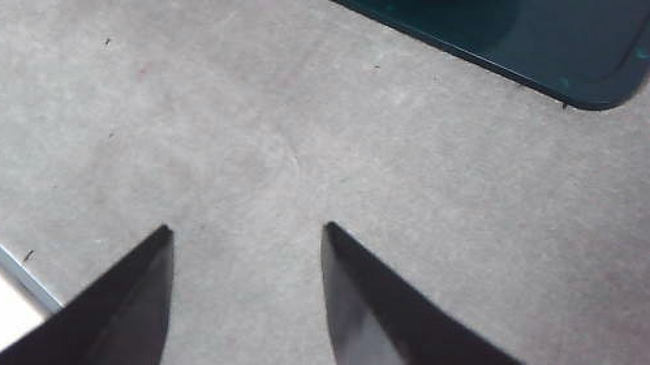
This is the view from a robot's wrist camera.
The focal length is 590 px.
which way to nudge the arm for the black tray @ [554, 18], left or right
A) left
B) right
B
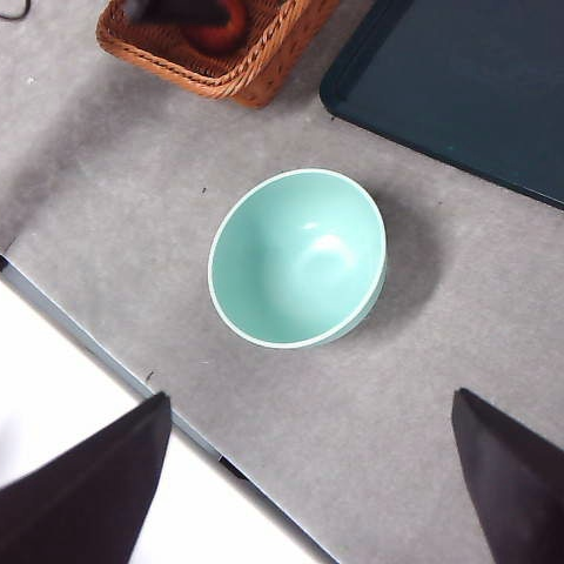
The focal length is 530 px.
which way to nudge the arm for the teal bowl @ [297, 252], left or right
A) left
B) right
A
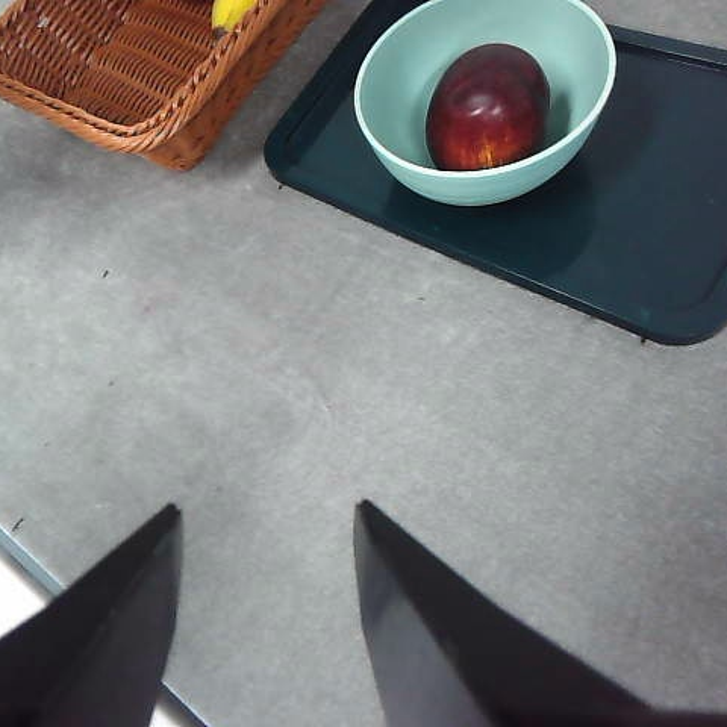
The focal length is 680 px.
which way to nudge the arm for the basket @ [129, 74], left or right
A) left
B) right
A
